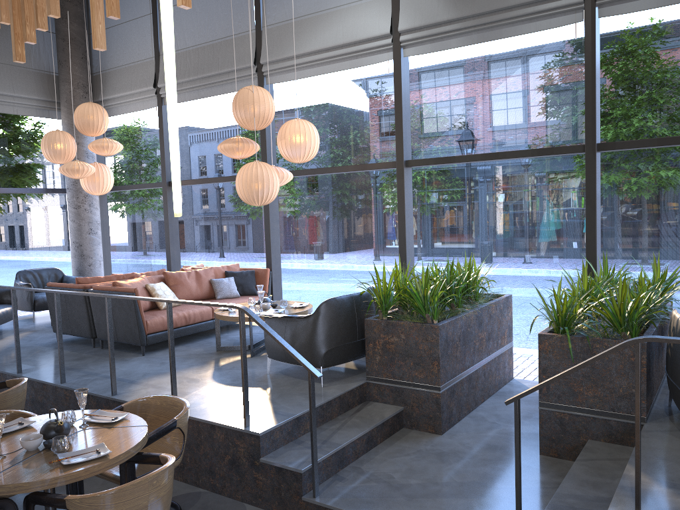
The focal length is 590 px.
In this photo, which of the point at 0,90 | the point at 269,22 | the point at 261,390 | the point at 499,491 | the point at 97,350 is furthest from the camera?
the point at 0,90

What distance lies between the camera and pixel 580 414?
4118 millimetres

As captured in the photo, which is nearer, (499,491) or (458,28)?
(499,491)

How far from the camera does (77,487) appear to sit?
12.5 ft

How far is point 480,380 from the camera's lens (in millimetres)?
5450

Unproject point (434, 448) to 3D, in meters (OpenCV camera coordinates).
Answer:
(0.72, 1.48, 4.50)

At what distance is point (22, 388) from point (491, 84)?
2208 cm

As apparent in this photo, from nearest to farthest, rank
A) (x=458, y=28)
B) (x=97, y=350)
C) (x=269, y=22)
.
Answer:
(x=458, y=28) < (x=97, y=350) < (x=269, y=22)

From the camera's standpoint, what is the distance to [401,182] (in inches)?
268

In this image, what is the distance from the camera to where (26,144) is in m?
10.5

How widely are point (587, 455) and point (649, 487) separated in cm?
85

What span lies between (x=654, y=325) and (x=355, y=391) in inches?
92.1

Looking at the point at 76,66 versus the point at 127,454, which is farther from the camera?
the point at 76,66

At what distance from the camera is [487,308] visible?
5.59 m

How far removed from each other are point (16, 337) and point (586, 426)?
5183 millimetres

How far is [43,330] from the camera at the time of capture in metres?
8.06

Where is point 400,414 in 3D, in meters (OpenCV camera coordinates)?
(0.50, 1.33, 4.90)

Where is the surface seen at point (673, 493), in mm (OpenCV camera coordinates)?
(1674, 1194, 2955)

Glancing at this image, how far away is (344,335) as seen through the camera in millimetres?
5077

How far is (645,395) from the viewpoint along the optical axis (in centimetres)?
389

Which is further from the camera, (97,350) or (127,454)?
(97,350)

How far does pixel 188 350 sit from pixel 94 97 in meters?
5.53

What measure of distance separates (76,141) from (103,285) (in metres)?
3.95
